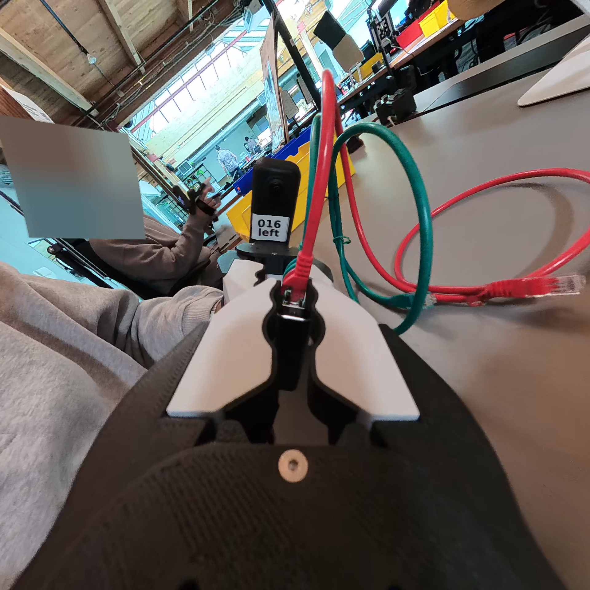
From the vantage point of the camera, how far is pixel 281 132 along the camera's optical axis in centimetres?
114.7

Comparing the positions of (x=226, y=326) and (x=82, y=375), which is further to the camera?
(x=82, y=375)

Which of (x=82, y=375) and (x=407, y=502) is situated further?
(x=82, y=375)

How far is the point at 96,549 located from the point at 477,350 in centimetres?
19.2

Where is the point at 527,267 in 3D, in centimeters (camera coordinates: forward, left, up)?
(17.6, -16.5, 1.9)

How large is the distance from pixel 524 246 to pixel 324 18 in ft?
9.497

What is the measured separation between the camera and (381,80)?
2111 mm

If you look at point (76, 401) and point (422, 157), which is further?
point (422, 157)

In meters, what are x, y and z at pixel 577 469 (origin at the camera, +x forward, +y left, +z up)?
(0.104, -0.119, -0.074)

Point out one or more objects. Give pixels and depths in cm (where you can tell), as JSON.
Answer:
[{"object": "blue bin", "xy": [293, 150]}, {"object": "switch", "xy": [290, 348], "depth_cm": 13.1}, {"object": "red cord", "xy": [300, 271]}, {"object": "grey table", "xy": [478, 383], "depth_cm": 14.7}]

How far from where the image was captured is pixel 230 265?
206 millimetres

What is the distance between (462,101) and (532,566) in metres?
0.661

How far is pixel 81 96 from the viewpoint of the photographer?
4063 millimetres

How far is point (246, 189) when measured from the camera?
1.352m

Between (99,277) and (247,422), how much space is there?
1209 millimetres

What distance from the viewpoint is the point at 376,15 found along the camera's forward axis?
1.678m

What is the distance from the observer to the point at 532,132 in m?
0.279

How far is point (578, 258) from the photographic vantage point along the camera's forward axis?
0.160 metres
